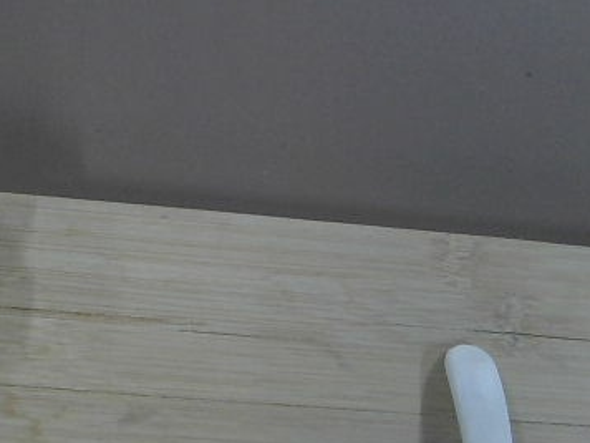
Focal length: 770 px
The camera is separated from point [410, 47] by 30cm.
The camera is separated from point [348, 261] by 27cm.
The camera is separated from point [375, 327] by 27cm.
